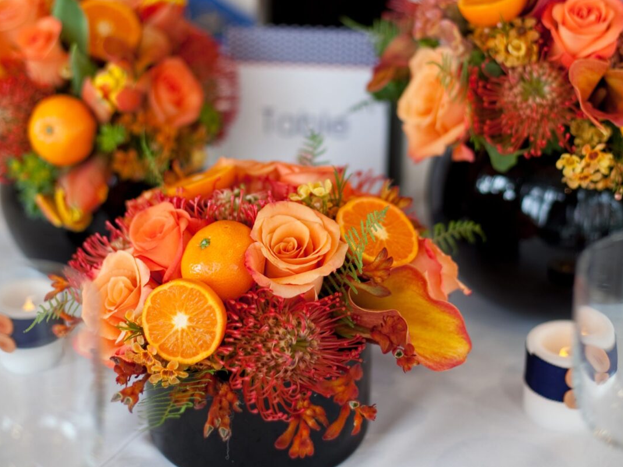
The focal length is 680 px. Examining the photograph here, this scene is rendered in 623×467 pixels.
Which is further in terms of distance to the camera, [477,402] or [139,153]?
[139,153]

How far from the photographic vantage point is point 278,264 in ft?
1.34

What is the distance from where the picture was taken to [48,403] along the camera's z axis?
0.42 metres

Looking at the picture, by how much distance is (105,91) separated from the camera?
663 mm

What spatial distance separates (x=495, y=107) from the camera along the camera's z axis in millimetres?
572

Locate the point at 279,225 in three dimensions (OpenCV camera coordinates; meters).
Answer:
(-0.02, -0.01, 0.43)

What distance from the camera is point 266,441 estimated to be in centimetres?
46

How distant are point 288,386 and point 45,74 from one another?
0.42 metres

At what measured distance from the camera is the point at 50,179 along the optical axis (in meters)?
0.69

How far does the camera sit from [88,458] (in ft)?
1.40

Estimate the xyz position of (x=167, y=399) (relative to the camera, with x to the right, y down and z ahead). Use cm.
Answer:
(-9, 11, 43)

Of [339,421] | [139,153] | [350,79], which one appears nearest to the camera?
[339,421]

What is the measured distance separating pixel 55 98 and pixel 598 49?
0.49 meters

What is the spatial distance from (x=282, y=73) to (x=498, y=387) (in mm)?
501

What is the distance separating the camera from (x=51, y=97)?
0.67 m

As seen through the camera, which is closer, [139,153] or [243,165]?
[243,165]

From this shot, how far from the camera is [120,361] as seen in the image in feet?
1.36

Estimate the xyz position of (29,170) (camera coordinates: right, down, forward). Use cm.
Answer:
(-28, -6, 68)

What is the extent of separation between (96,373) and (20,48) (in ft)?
1.33

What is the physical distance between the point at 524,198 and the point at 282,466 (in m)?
0.31

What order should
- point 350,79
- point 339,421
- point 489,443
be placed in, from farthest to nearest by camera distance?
point 350,79 > point 489,443 > point 339,421

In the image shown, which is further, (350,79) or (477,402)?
(350,79)

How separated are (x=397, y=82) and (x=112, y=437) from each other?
434 millimetres
